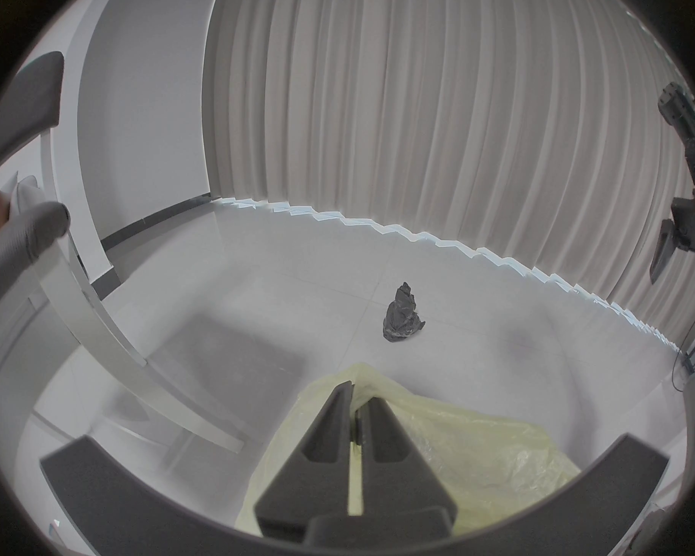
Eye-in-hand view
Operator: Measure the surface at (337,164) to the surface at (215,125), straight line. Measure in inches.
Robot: approximately 47.4 inches
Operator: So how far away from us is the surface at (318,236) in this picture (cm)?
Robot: approximately 105.4 centimetres
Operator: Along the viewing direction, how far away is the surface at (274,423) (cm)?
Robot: approximately 32.7 centimetres
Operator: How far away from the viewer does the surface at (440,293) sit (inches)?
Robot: approximately 28.4 inches
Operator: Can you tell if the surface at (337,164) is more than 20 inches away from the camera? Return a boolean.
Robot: true
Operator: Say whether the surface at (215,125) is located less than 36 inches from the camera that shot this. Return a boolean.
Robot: false
